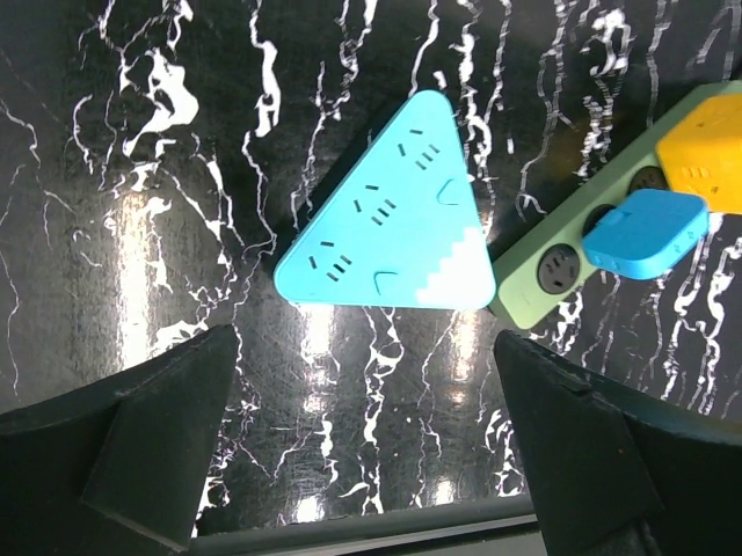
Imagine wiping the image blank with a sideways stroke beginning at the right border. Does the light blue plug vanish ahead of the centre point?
yes
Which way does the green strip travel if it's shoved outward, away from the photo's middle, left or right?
right
